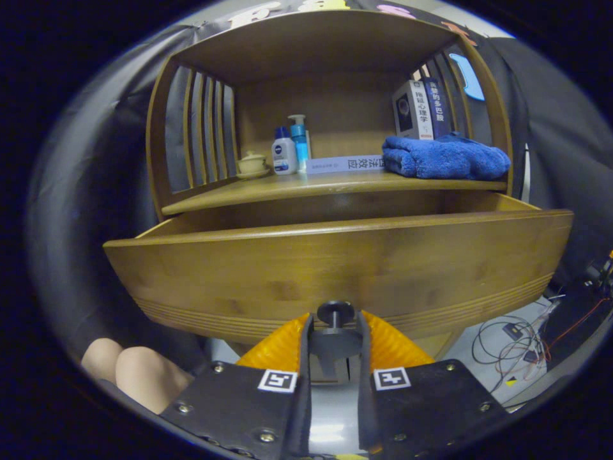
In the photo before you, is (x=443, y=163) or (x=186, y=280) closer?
(x=186, y=280)

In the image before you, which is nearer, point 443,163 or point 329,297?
point 329,297

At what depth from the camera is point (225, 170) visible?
500mm

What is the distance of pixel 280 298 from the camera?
13.9cm

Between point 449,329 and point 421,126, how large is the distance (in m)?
0.43

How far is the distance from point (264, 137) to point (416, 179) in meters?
0.48

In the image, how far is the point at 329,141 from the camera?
54.0cm

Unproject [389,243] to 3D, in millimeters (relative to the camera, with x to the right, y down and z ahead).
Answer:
(48, 9, 115)

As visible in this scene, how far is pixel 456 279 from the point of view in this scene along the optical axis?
0.12 meters

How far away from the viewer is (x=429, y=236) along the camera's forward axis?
110 mm

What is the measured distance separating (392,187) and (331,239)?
0.15 metres

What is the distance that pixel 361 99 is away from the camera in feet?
1.56

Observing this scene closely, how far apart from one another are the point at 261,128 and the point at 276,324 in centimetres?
59.3

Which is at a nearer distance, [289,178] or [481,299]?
[481,299]

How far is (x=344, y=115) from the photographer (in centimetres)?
50.4

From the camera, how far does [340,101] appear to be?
1.599 ft

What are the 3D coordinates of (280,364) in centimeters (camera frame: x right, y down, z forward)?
(-1.5, 6.9, 7.6)

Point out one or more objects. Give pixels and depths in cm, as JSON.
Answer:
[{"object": "dark round knob", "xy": [334, 312], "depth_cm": 12.8}, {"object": "countertop", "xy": [332, 186], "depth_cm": 23.8}, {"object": "small lidded cup", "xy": [251, 165], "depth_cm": 49.8}, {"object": "folded blue towel", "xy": [444, 157], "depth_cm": 19.9}, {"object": "flat book", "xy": [345, 164], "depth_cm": 40.2}]
